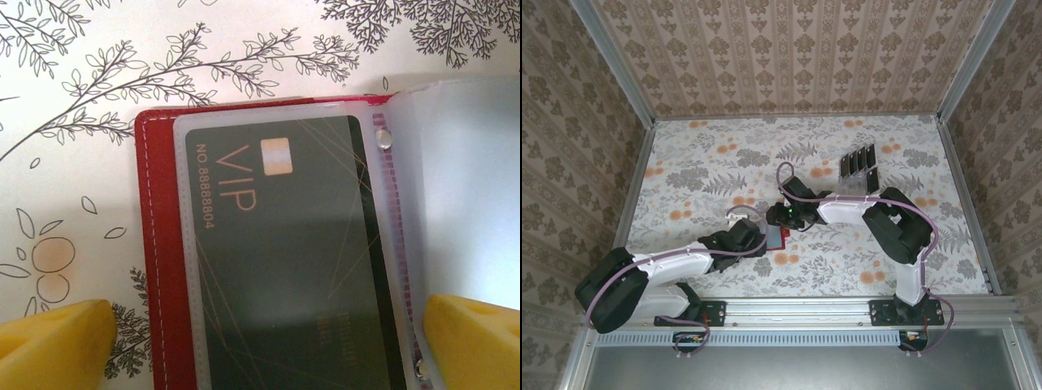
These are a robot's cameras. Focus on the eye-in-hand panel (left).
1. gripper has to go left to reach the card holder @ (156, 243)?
Yes.
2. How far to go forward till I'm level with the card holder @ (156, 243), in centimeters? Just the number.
0.8
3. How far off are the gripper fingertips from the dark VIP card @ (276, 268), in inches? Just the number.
0.5
